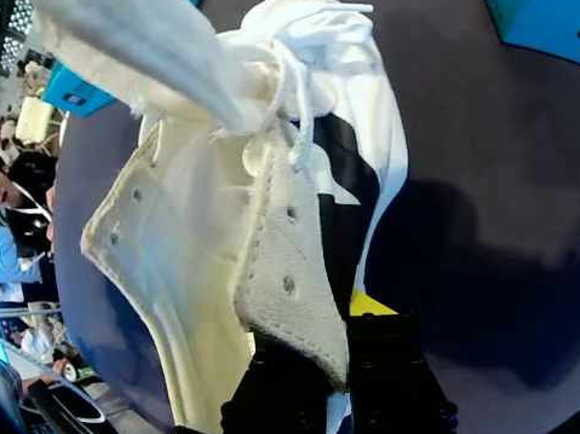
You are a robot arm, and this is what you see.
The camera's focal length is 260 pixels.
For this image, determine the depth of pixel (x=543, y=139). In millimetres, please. Pixel (x=543, y=139) appears at a camera distance of 127 mm.
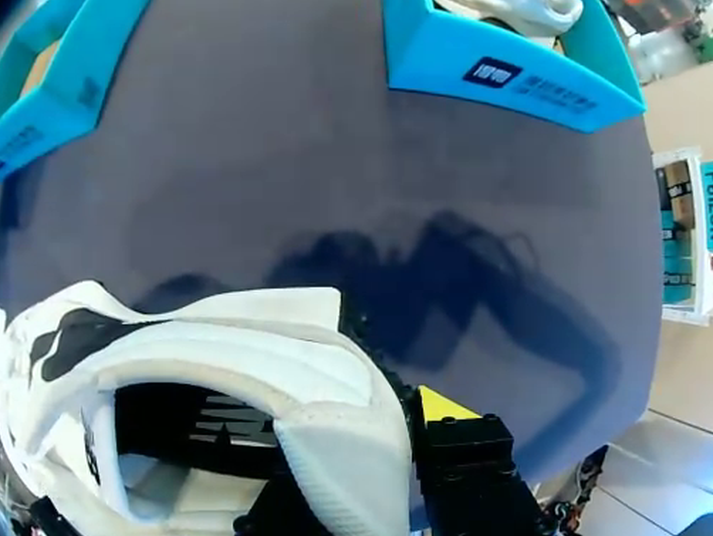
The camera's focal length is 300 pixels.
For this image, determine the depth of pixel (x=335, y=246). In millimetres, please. Pixel (x=335, y=246) appears at a camera distance of 314 mm.
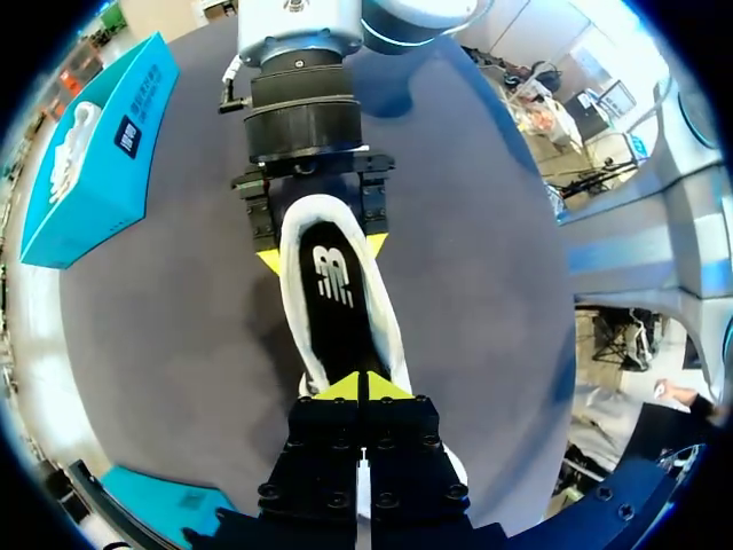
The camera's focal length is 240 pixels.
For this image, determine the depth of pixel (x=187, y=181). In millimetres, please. Pixel (x=187, y=181) appears at a camera distance of 239 mm.
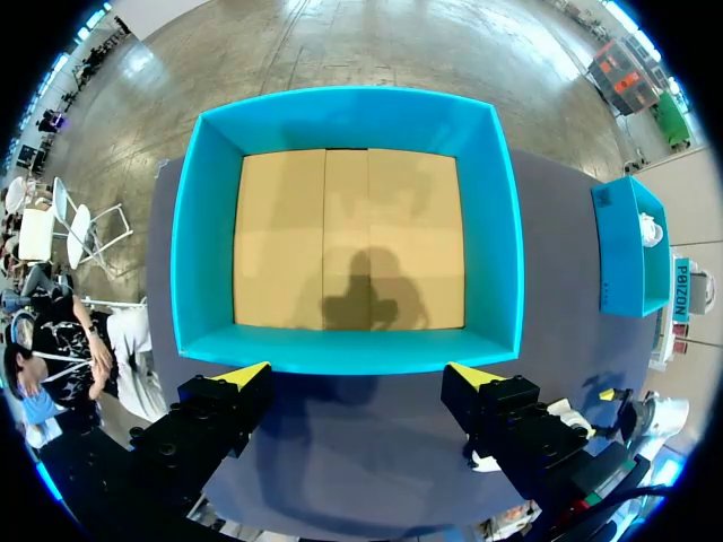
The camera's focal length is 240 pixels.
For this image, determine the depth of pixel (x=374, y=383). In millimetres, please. Pixel (x=374, y=383) appears at a camera distance of 343 mm.
